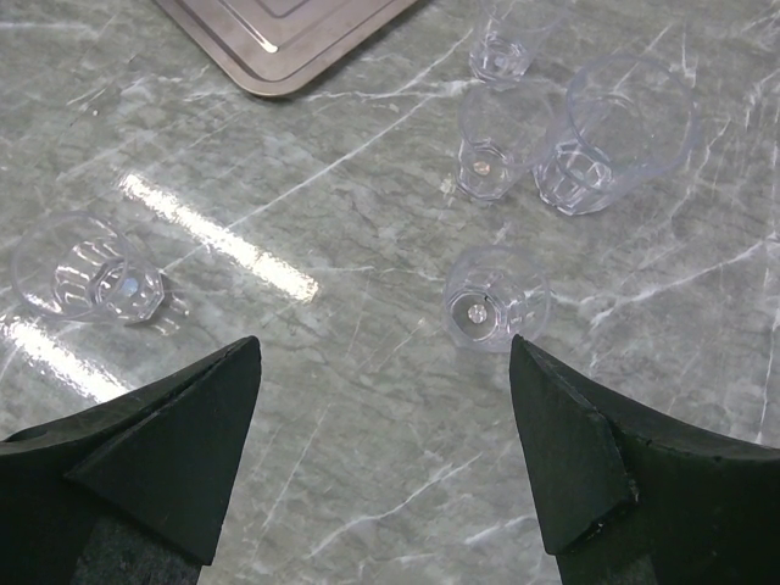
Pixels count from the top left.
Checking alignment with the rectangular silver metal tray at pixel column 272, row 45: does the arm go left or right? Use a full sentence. To line up with the rectangular silver metal tray at pixel column 272, row 45, the gripper must shift left.
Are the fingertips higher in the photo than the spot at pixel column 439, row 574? Yes.
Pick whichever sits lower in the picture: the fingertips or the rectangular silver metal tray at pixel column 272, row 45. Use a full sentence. The fingertips are lower in the picture.
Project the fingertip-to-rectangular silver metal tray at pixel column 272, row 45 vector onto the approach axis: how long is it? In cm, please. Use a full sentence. The along-axis distance from the fingertips to the rectangular silver metal tray at pixel column 272, row 45 works out to 32.0 cm.
